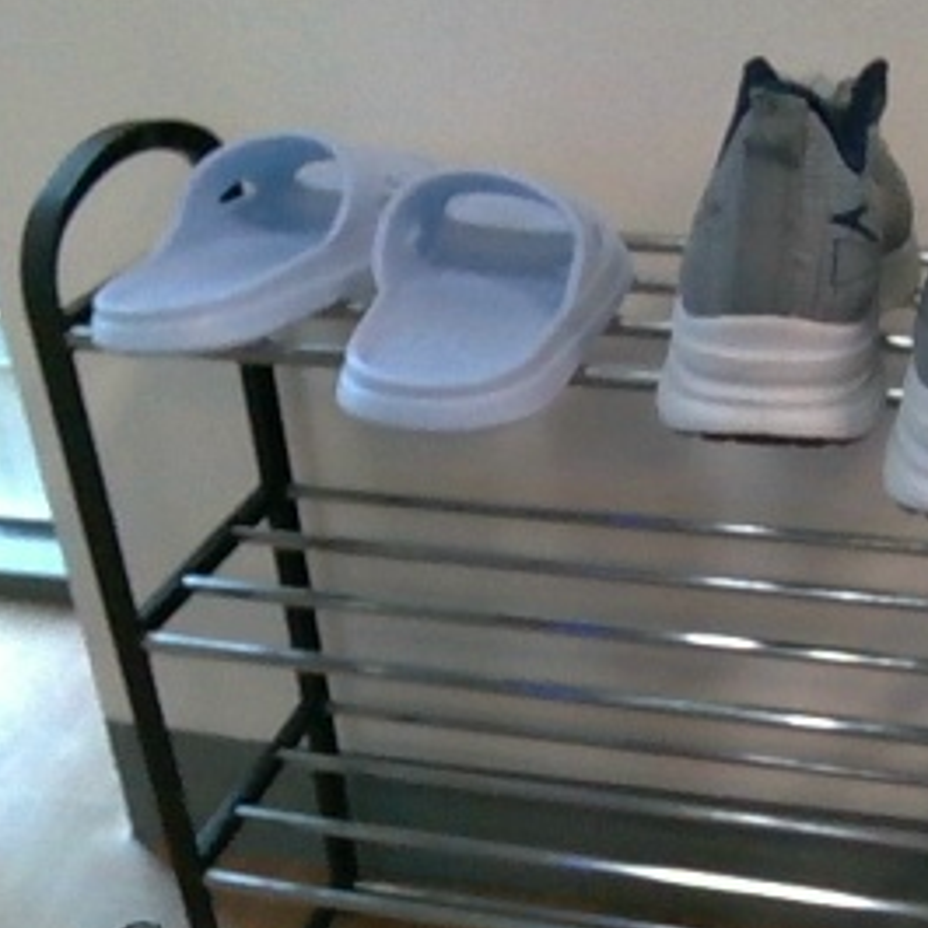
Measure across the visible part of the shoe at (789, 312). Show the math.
Actual span ≈ 12.3 cm
Opposite edges: (767, 436), (831, 92)
Span in pixels = √((831 − 767)² + (436 − 92)²) = 350 px
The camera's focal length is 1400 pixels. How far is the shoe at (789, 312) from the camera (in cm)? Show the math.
Distance from the camera = focal length × actual span ÷ span in pixels = 1400 × 12.3 ÷ 350 = 49.2 cm
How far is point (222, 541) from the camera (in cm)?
77.1
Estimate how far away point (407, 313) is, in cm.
57.0
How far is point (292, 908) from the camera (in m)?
1.025
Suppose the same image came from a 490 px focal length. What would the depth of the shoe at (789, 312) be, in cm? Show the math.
Distance from the camera = focal length × actual span ÷ span in pixels = 490 × 12.3 ÷ 350 = 17.2 cm
